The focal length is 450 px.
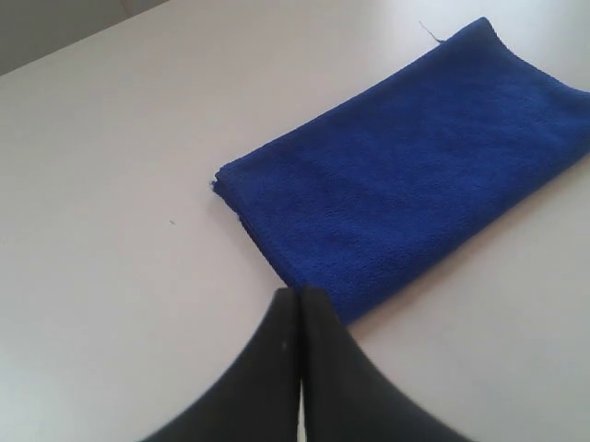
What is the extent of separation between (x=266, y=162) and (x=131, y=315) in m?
0.164

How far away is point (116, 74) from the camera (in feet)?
1.747

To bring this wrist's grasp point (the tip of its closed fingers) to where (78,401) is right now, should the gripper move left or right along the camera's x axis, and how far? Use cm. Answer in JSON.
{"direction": "left", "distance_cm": 14.0}

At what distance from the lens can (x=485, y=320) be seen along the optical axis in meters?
0.294

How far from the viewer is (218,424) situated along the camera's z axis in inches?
2.47

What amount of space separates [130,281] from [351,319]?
0.172 m

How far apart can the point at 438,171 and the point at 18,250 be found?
1.164ft

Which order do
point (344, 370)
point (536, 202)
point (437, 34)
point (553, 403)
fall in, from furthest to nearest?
point (437, 34) > point (536, 202) > point (553, 403) > point (344, 370)

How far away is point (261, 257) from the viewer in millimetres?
348

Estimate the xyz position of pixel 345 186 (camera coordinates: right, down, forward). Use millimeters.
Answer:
(43, -12, 372)

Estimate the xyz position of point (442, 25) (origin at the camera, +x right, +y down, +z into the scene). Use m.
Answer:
(0.173, -0.202, 0.528)

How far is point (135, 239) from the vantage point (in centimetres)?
37.5

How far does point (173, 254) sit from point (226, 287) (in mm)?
57

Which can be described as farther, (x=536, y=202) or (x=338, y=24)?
(x=338, y=24)

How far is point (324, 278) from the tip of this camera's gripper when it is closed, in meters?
0.198

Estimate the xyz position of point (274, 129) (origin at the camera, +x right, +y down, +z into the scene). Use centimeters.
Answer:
(-1.8, -6.9, 43.9)

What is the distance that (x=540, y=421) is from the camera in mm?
250

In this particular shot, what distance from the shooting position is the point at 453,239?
1.075ft

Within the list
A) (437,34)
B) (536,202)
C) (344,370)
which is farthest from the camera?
(437,34)

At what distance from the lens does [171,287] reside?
34.1cm

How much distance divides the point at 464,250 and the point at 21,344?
1.065 ft

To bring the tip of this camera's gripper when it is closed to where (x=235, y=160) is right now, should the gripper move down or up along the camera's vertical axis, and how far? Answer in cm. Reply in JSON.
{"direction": "up", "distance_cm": 6.7}

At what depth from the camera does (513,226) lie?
33.7 cm

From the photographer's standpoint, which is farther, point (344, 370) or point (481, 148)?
point (481, 148)

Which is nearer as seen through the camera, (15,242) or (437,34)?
(15,242)

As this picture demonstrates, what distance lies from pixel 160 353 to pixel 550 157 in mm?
331

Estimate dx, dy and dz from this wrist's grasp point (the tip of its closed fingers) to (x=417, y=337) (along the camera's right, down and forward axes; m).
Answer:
(0.078, 0.056, 0.173)
